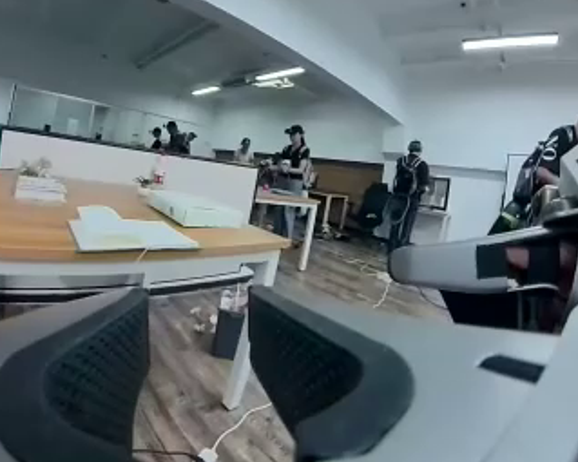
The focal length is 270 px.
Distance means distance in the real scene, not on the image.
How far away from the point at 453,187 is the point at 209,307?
427.3cm

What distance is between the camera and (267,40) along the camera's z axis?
2.068m

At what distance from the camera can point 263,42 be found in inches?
82.81

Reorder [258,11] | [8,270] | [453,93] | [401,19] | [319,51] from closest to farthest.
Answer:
[8,270] < [258,11] < [319,51] < [401,19] < [453,93]

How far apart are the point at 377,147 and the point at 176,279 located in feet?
14.738

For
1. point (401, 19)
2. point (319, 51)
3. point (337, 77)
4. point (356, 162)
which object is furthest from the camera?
point (356, 162)

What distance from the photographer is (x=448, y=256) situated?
17.5cm

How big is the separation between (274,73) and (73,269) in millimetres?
5286

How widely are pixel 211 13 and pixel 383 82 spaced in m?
3.188

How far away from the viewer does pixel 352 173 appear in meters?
5.346

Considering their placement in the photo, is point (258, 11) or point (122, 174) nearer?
point (122, 174)

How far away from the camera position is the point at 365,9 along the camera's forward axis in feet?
10.561

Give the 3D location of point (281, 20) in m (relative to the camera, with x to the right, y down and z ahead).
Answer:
(0.046, -1.879, 2.061)

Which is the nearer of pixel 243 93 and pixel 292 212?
pixel 292 212

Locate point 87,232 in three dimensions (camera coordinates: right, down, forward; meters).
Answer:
(-0.429, 0.026, 0.499)

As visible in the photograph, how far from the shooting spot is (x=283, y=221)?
3.594 m

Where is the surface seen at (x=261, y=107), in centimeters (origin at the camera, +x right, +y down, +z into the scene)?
(-51.7, -275.5, 578.2)

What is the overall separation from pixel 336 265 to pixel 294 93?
4.045 m

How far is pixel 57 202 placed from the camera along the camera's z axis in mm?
659

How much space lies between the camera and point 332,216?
215.08 inches

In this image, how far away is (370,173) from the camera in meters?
5.201

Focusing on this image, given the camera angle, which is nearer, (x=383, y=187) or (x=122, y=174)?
(x=122, y=174)

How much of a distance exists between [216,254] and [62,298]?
1245 millimetres
